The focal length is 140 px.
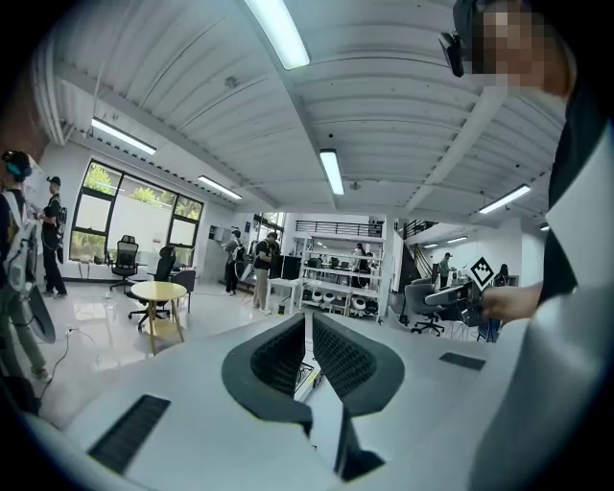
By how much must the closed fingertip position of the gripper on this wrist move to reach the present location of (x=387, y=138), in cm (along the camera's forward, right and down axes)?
(150.3, 109.8, -151.9)

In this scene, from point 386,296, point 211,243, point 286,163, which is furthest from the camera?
point 211,243

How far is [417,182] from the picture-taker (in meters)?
2.371

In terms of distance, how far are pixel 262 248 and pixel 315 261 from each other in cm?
150.6

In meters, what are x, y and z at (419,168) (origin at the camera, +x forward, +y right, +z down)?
(2.021, 1.983, -1.332)

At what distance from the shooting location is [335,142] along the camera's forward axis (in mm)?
1905

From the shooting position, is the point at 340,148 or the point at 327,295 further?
the point at 327,295

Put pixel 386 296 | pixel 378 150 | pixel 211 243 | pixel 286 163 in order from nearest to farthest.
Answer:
pixel 378 150 → pixel 286 163 → pixel 386 296 → pixel 211 243

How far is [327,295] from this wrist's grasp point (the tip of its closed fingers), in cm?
388.7

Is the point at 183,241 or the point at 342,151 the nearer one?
the point at 342,151

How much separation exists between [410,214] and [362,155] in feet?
8.764

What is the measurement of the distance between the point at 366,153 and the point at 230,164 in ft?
8.747

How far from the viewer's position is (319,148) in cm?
205.3

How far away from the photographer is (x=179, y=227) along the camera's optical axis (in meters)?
3.675

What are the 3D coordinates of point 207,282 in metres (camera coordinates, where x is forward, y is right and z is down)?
(4.061, -3.242, 1.275)

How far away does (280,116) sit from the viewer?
149.8cm

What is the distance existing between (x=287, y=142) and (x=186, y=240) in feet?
14.405

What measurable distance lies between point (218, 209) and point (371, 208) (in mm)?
5148

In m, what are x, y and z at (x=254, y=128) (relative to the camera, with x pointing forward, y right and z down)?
(1.693, -0.766, -1.665)

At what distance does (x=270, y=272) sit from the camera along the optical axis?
109.59 inches

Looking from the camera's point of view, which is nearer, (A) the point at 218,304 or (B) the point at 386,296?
(A) the point at 218,304

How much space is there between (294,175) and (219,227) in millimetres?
3079

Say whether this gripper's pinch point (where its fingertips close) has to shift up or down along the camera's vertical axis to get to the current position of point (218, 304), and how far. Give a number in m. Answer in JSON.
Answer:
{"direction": "down", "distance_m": 1.322}

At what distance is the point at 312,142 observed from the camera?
5.735 ft

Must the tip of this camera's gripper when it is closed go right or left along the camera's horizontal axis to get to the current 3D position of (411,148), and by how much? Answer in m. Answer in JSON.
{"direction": "right", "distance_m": 1.523}

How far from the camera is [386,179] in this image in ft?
8.650

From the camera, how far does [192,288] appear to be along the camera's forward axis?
2058 millimetres
